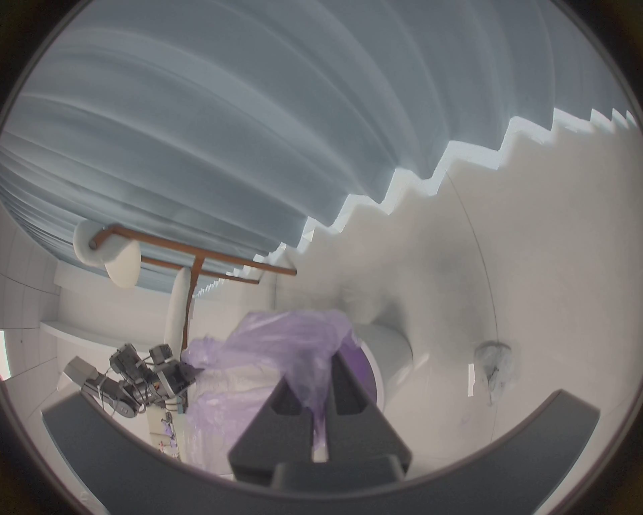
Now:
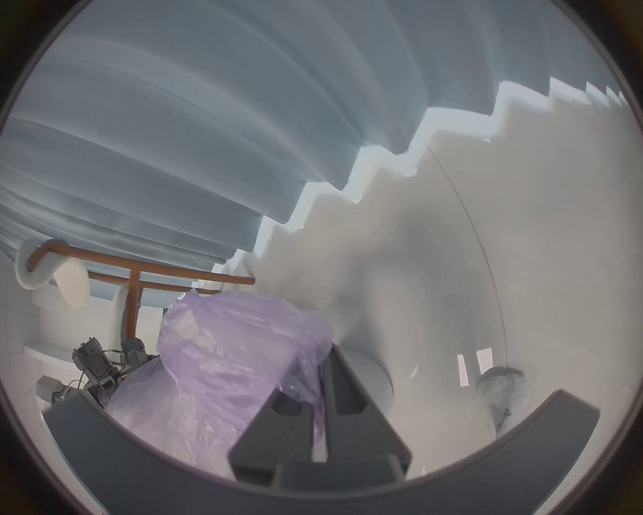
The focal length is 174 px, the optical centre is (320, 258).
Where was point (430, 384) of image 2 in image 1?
[438, 354]
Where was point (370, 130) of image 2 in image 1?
[403, 157]
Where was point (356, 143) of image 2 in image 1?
[391, 166]
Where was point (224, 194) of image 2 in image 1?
[284, 200]
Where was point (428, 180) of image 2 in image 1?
[445, 201]
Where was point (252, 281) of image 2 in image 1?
[294, 272]
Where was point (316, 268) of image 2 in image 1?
[354, 263]
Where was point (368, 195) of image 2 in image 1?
[398, 210]
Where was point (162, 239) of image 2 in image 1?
[215, 231]
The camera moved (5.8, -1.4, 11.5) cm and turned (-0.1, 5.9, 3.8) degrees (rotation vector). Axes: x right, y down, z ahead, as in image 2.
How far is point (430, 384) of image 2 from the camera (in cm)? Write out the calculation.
Same point in image 1: (438, 354)
Lens distortion: too large to triangulate
Depth ≈ 21.6 cm
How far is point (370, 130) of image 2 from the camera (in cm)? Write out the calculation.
Same point in image 1: (403, 157)
Lens distortion: too large to triangulate
Depth ≈ 31.3 cm
